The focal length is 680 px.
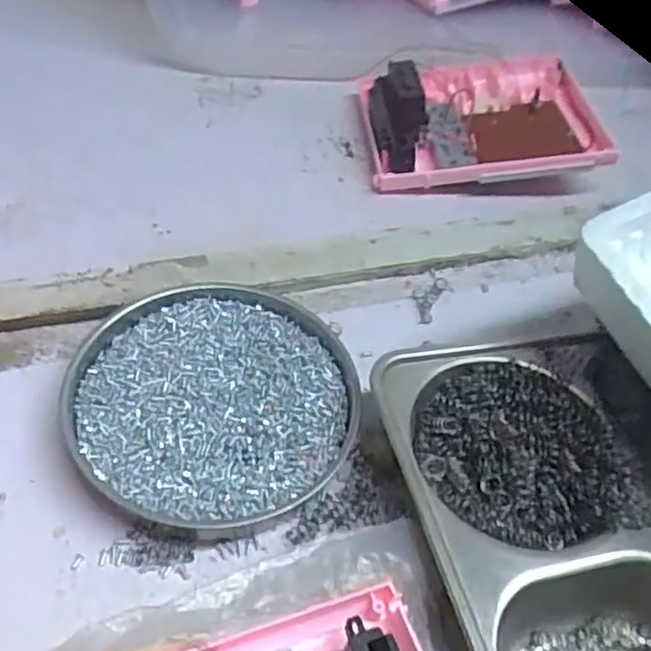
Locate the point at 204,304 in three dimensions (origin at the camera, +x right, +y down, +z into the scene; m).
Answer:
(-0.065, -0.011, 0.363)

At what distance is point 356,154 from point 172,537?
1.004ft

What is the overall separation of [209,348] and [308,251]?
0.326ft

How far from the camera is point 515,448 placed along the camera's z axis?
12.04 inches

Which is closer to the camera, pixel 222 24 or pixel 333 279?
pixel 333 279

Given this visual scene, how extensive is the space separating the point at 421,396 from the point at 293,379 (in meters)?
0.066

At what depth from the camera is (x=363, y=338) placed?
389 mm

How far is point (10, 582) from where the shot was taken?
11.03 inches

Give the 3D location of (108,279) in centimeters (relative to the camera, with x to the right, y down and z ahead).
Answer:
(-12.3, -2.6, 38.2)

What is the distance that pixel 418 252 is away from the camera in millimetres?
428

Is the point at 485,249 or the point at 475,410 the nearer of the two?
the point at 475,410

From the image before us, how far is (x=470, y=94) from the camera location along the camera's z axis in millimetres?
503

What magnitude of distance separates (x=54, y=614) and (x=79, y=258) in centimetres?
19.7

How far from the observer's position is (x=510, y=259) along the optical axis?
1.440 ft

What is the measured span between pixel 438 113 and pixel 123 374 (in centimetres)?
31.3

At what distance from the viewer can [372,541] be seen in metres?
0.268

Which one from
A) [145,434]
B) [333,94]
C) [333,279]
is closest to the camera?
[145,434]

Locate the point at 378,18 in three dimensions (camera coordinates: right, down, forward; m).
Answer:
(0.048, -0.275, 0.608)

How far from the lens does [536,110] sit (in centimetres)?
50.3

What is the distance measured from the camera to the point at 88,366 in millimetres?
334

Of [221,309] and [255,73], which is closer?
[221,309]

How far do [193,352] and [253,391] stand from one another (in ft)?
0.120

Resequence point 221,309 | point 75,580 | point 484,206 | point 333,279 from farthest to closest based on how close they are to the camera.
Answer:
point 484,206 → point 333,279 → point 221,309 → point 75,580
